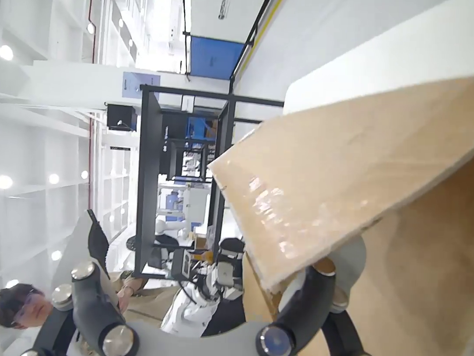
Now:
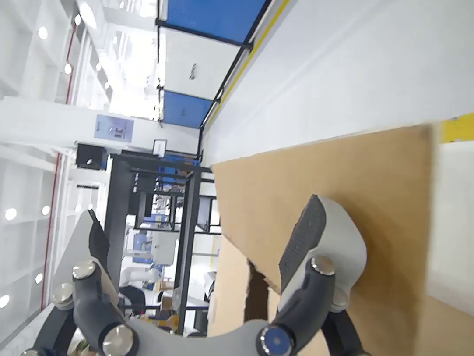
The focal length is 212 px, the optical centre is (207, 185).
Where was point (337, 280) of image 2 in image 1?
on the gripper
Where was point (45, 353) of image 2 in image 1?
on the gripper
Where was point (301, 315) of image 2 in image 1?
on the gripper
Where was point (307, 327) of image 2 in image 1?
on the gripper
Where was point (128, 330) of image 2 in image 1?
on the gripper
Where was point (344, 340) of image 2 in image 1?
on the gripper
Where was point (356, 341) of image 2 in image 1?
on the gripper
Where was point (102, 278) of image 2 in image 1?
on the gripper
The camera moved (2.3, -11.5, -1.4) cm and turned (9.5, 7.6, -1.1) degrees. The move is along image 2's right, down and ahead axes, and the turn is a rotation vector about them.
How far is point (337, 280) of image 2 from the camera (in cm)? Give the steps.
Match in image 1: it moves with the camera, so can't triangulate
Depth by eye ≈ 7.7 cm
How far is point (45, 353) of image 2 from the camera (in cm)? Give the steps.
Match in image 1: it moves with the camera, so can't triangulate
Depth by eye ≈ 6.1 cm
